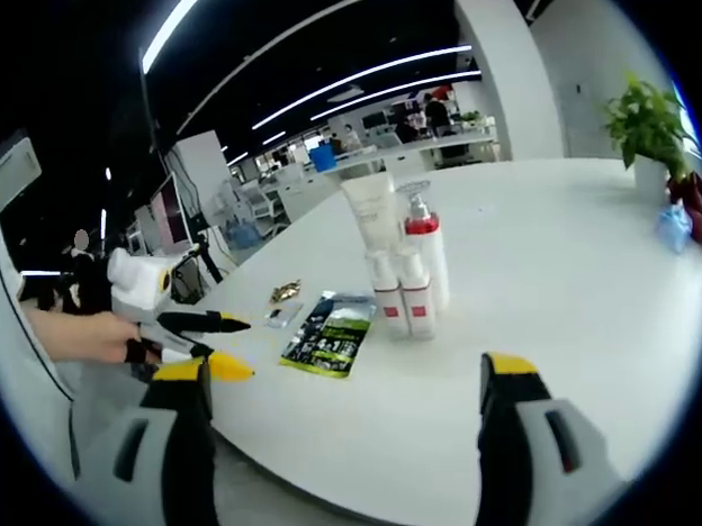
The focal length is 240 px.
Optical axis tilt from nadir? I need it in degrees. 63°.
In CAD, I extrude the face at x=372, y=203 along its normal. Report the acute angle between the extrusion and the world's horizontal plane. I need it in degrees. 5°.
